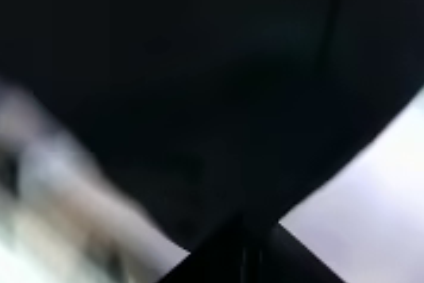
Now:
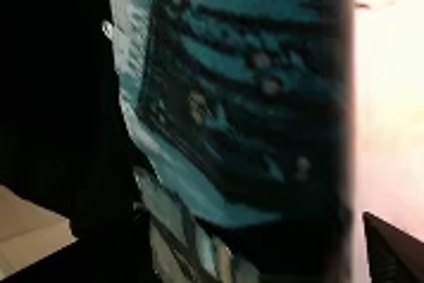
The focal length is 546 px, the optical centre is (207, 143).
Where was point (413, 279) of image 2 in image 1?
on the gripper
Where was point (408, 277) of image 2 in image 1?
on the gripper
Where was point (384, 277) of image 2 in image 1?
on the gripper
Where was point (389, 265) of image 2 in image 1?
on the gripper
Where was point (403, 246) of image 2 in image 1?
on the gripper
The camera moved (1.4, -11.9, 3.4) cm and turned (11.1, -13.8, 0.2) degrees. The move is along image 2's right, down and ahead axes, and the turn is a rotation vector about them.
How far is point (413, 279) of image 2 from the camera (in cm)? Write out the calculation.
Match in image 1: it moves with the camera, so can't triangulate
Depth: about 12.6 cm
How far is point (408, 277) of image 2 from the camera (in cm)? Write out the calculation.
Match in image 1: it moves with the camera, so can't triangulate
Depth: about 12.9 cm
